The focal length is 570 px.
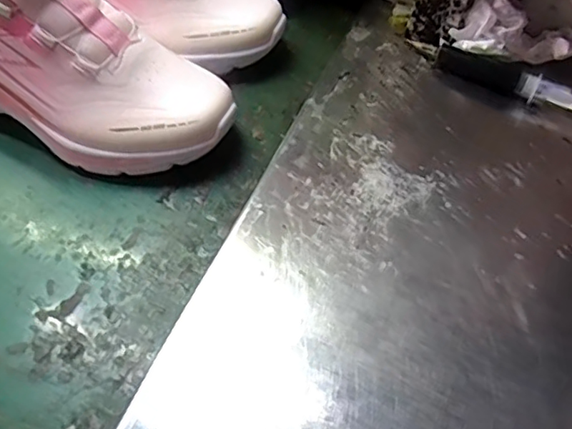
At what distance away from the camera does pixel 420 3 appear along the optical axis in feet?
1.414

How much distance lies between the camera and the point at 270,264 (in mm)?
320

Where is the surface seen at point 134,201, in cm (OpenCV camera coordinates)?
(-10.0, -0.9, 37.5)

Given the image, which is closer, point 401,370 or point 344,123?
point 401,370

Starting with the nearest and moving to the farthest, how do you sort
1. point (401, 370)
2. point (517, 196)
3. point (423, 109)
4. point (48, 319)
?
point (401, 370), point (48, 319), point (517, 196), point (423, 109)

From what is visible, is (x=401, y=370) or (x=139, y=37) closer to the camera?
(x=401, y=370)

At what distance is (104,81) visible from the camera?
1.177 feet

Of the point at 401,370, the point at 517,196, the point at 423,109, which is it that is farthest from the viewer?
the point at 423,109

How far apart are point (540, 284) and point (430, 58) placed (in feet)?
0.654

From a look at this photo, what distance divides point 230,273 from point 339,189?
0.089m

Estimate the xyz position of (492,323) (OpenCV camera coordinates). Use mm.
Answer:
(111, 58, 309)

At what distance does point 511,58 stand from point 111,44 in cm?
30.1

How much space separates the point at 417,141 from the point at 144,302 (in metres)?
0.207

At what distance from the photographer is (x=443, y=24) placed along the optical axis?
43.7 cm

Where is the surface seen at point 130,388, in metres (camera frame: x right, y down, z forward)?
(-0.080, 0.089, 0.304)

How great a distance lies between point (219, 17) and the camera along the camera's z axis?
16.77 inches

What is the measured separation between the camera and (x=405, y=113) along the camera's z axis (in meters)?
0.403

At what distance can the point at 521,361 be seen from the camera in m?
0.296

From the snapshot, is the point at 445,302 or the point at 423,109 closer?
the point at 445,302

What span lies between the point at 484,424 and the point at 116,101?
278 mm

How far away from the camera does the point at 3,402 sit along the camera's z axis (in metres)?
0.295

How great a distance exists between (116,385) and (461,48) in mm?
336

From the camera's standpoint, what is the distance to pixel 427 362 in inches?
11.54
